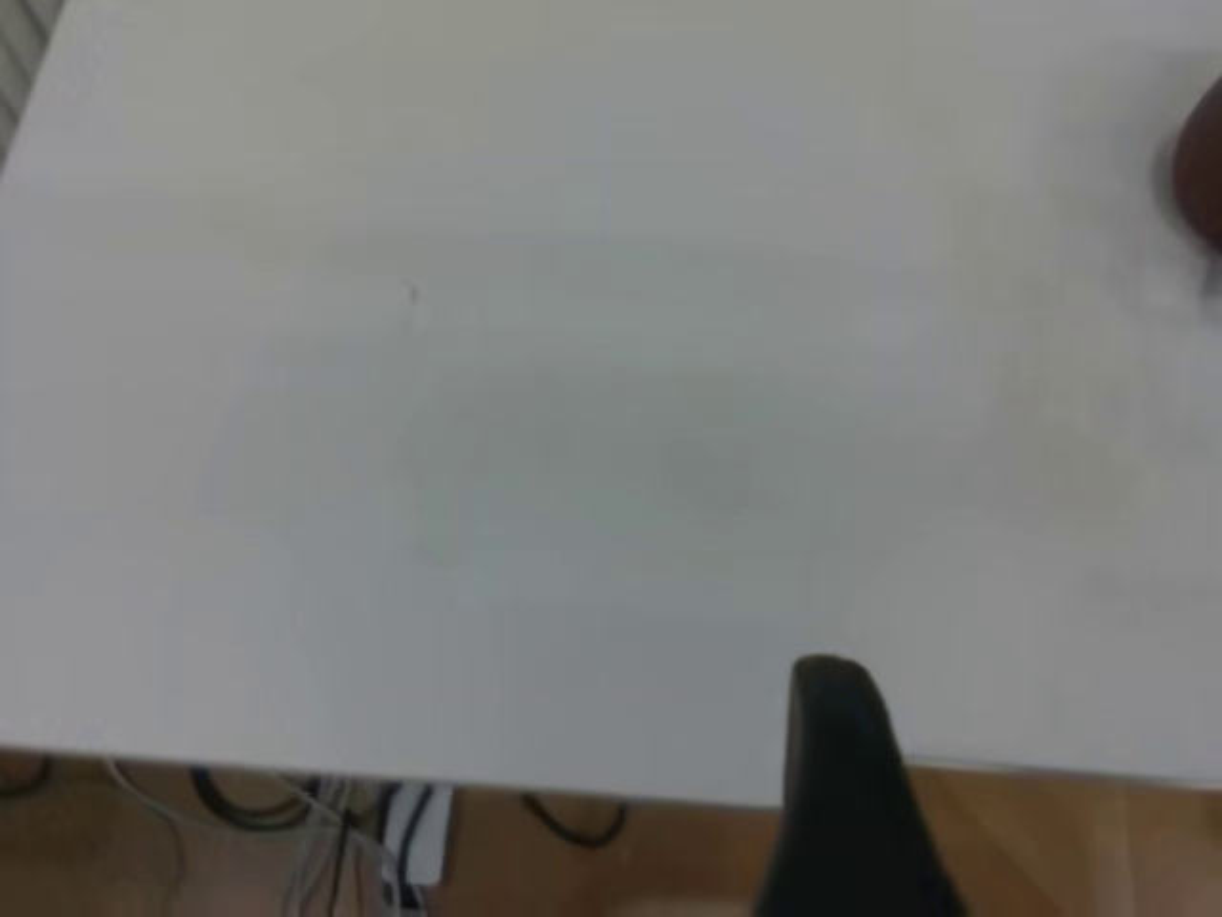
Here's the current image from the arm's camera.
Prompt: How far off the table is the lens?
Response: The camera is at 49 centimetres.

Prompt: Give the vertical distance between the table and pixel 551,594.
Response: Its height is 0 centimetres.

